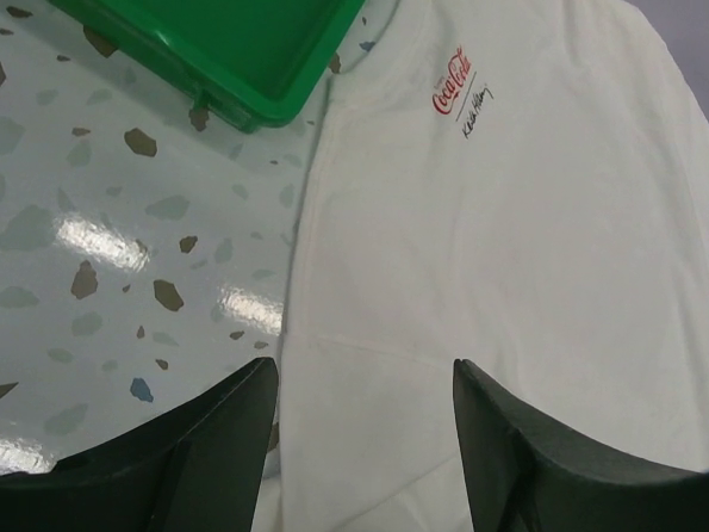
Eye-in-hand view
how far sideways is the off-white t-shirt at <530, 209> from the tool tip
Use mm. Format: JSON Count right as positive.
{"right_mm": 138}

How far to the left or right of where the gripper is pointing is the green tray at <250, 59>, in mm? Format: JSON Use signs: + is right.
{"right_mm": -82}

Do you need to move left to be aligned with the red-and-white chest graphic at <451, 84>? Format: JSON
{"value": false}

What is the forward (approach-axis) distance from the jaw tips to the green tray at <250, 59>, in mm? Format: JSON
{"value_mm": 239}

How far is the red-and-white chest graphic at <451, 84> from me, looking through this camera, in mm? Format: JSON
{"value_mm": 389}

